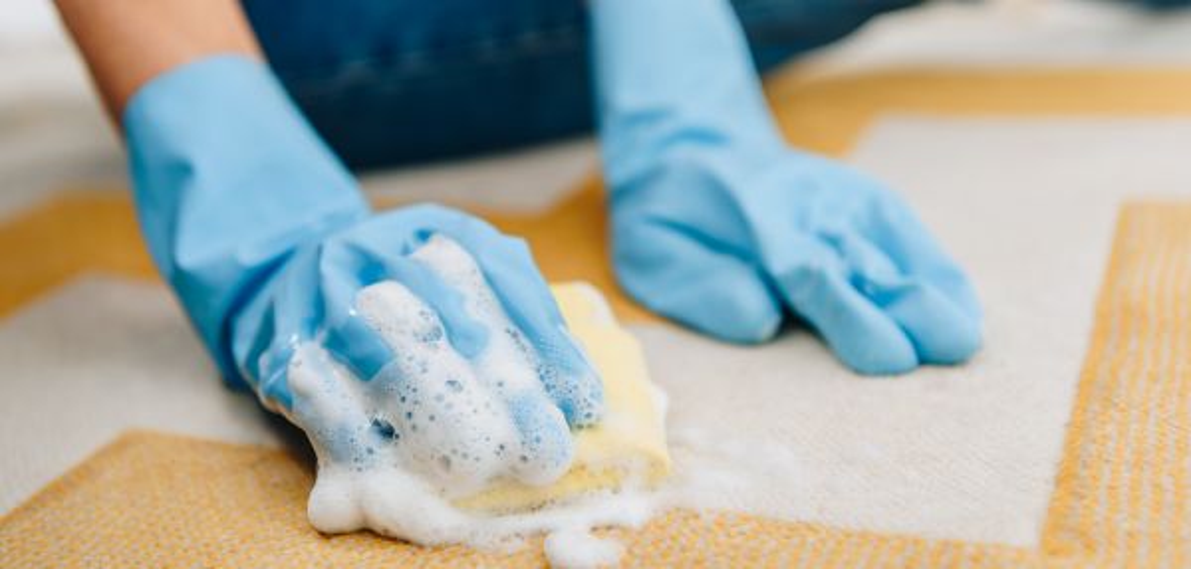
is the yellow sponge at [618, 425] closer than 52 in to the camera
Reply YES or NO.
YES
is the surface at [977, 413] closer than 20 in to the camera
Reply YES or NO.
NO
is the surface at [588, 391] closer than 15 in to the camera
Reply YES or NO.
NO
